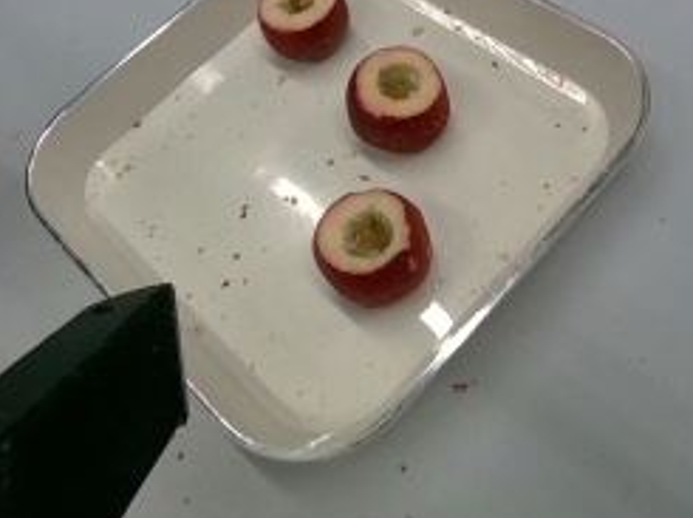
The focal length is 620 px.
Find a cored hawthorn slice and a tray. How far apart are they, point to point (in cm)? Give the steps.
Cored hawthorn slice: pixel (374, 250), depth: about 16.1 cm
Tray: pixel (193, 159), depth: about 20.2 cm
Offset across the image: about 6.9 cm
Depth offset = 20.2 - 16.1 = 4.1 cm
Total distance = sqrt(offset across the image^2 + depth offset^2) = sqrt(6.9^2 + 4.1^2) = 8.0 cm
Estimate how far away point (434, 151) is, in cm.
18.9
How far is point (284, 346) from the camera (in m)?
0.170
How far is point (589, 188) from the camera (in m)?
0.157
